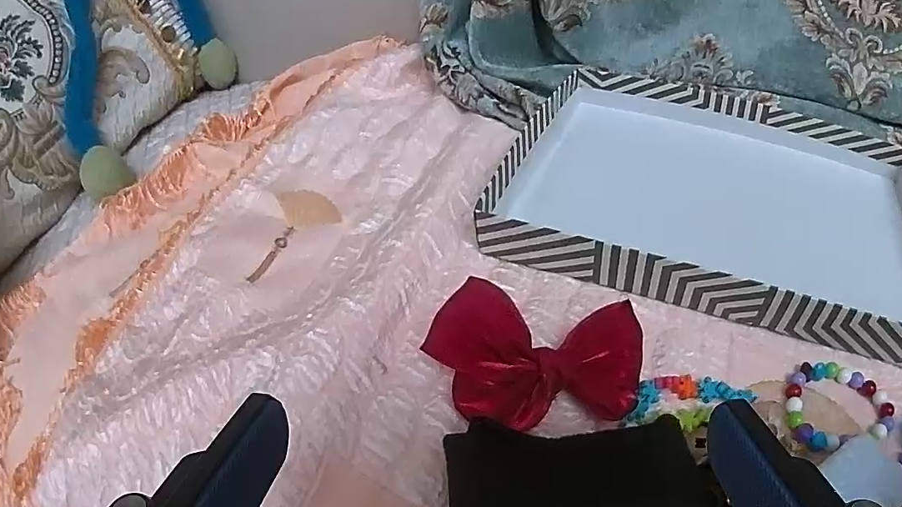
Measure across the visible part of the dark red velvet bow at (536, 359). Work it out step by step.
True size ≈ 10.9 cm
Opposite edges: (423, 342), (638, 375)
Size in pixels = √((638 - 423)² + (375 - 342)²) = 218 px
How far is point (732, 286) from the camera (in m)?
0.262
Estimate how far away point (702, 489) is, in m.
0.178
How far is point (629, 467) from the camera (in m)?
0.190
